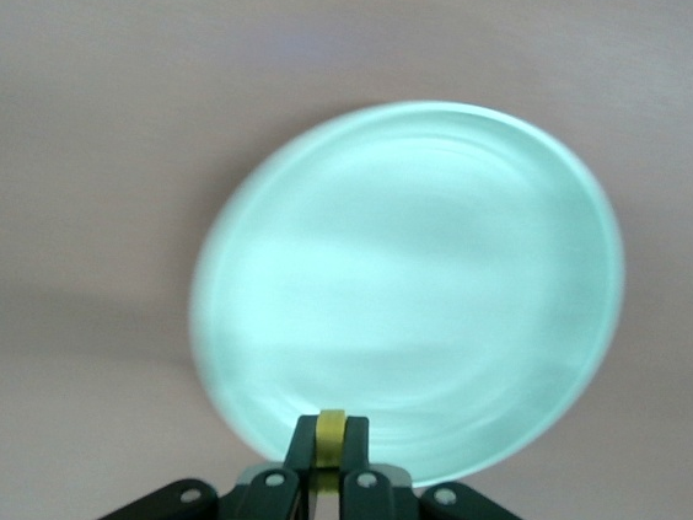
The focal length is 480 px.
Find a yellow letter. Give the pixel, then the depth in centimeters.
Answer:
[329, 437], 14.1 centimeters

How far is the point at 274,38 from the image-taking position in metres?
0.20

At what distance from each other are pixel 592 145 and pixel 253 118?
16.0 centimetres

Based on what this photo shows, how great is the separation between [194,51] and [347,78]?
6.2cm

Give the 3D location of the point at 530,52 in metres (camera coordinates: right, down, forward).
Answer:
(0.081, -0.092, 0.208)

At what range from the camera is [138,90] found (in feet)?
0.65

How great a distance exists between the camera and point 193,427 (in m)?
0.26

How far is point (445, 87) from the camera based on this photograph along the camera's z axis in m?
0.21

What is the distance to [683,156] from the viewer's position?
233 millimetres

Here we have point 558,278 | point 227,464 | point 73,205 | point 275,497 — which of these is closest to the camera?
point 275,497

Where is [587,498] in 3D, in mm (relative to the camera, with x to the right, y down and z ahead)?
(165, 163, 310)

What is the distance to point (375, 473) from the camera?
11.9 cm

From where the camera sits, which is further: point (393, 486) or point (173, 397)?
point (173, 397)

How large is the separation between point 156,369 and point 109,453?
59 mm

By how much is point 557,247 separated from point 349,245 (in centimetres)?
10.4

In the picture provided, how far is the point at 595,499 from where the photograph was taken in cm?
31.1

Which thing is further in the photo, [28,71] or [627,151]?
[627,151]

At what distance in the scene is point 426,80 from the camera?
0.21 metres
